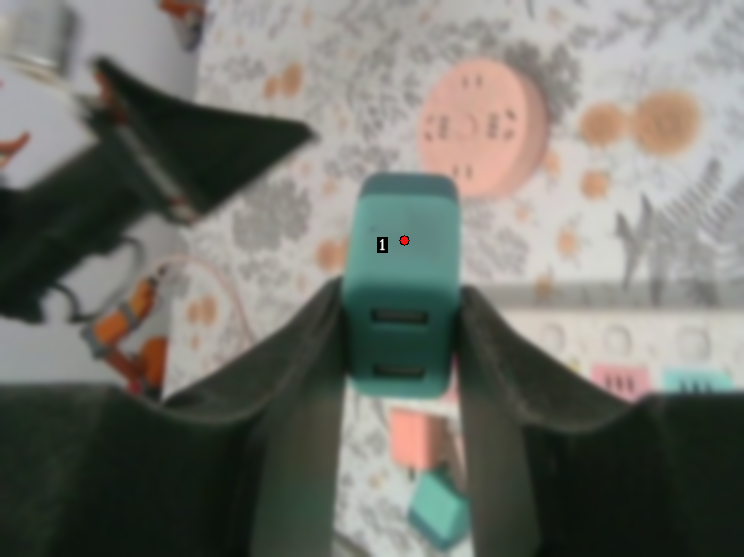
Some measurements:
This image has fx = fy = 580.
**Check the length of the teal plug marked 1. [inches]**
I'd say 2.2 in.

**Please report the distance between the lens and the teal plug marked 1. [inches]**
About 5.2 in from the camera.

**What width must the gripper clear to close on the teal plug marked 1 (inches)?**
About 1.0 in.

